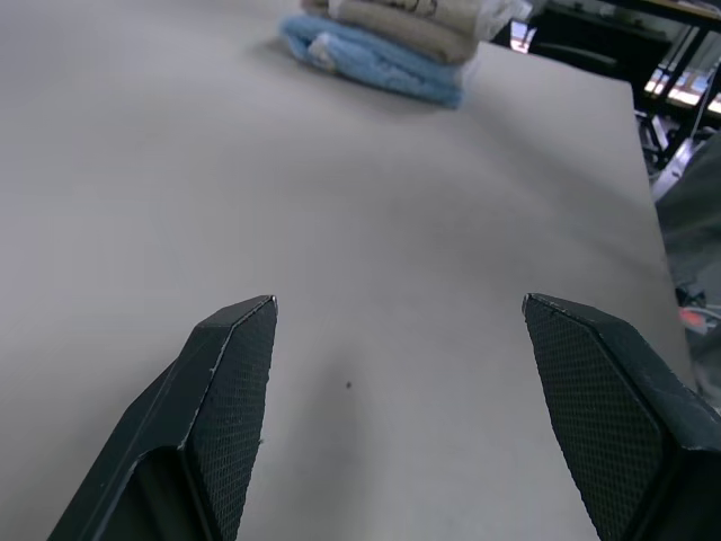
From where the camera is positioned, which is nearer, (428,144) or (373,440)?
(373,440)

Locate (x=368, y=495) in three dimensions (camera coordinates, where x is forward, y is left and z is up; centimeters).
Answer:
(12.3, -0.2, -6.2)

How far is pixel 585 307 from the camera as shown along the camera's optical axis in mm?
86

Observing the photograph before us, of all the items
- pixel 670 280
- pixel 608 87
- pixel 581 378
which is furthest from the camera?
pixel 608 87

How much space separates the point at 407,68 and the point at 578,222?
195 mm

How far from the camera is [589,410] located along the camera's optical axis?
0.241ft

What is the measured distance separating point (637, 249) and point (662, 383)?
0.758 feet

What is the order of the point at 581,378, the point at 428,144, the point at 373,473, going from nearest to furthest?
the point at 581,378
the point at 373,473
the point at 428,144

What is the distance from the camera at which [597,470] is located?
71mm

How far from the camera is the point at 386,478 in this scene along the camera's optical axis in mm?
128

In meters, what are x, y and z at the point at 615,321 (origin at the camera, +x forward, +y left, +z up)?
(0.077, -0.045, -0.008)

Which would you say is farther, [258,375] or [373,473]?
[373,473]

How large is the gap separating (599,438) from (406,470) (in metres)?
0.07

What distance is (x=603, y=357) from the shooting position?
2.76 inches

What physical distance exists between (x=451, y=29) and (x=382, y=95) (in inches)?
2.83

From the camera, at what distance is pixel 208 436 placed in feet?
0.21

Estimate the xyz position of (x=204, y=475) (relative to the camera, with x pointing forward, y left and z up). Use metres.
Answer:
(0.061, 0.022, -0.028)

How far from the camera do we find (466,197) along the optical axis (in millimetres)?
264

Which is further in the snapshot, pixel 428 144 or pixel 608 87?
pixel 608 87

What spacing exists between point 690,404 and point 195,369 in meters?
0.07

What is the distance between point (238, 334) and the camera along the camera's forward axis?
0.256 feet

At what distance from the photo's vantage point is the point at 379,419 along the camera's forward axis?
0.14 m

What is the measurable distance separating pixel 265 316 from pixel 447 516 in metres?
0.08
